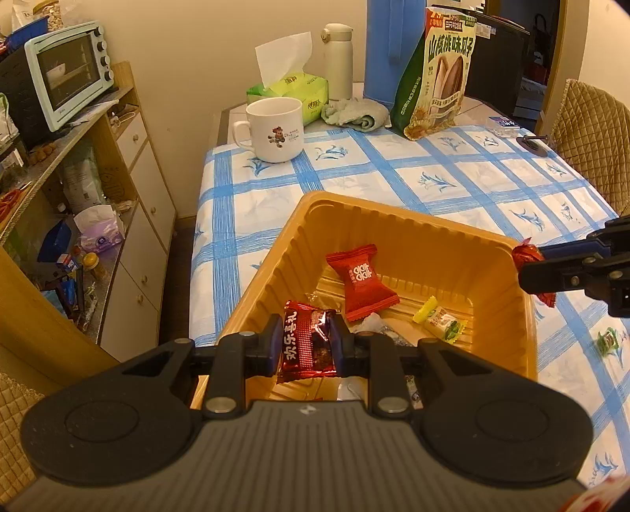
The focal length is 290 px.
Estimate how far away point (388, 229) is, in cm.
25.5
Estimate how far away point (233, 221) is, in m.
0.34
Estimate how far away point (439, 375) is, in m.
0.07
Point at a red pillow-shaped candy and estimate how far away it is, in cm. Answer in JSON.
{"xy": [360, 282], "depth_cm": 24.4}
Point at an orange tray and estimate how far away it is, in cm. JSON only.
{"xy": [394, 221], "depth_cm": 24.9}
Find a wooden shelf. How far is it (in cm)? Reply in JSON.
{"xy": [118, 130], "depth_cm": 77.2}
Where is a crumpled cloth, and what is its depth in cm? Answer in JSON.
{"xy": [354, 114], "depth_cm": 48.0}
